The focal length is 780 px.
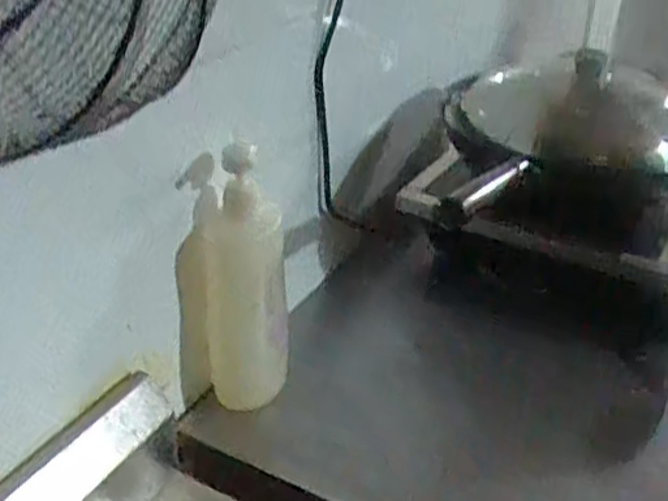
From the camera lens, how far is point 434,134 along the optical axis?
105.1 cm

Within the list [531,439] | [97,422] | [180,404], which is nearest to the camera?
[97,422]

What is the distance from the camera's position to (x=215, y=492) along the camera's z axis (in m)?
0.722

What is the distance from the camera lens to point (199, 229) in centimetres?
73.0

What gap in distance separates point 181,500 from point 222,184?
11.49 inches

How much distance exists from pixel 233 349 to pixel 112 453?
0.544ft

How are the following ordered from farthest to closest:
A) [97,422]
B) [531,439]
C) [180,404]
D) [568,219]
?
[568,219] → [531,439] → [180,404] → [97,422]

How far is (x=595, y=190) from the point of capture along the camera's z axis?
91.3 cm

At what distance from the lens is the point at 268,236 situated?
74.4 cm

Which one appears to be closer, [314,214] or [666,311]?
[666,311]

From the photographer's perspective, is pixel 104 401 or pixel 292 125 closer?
pixel 104 401

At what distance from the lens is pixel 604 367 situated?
2.953ft

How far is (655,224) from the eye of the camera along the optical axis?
3.354 feet

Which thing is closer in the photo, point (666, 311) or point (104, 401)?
point (104, 401)

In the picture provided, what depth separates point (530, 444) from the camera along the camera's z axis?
84.9 cm

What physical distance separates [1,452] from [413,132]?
0.693m

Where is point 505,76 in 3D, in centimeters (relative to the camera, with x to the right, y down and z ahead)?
(24.9, -25.2, 112.1)

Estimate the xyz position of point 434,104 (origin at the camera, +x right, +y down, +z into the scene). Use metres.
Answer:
(0.130, -0.189, 1.007)

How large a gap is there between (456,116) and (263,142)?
26.2 cm

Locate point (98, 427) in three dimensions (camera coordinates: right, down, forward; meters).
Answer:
(-0.202, 0.152, 0.666)

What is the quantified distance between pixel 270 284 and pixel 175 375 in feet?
0.419

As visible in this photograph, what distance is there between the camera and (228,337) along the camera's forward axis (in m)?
0.786
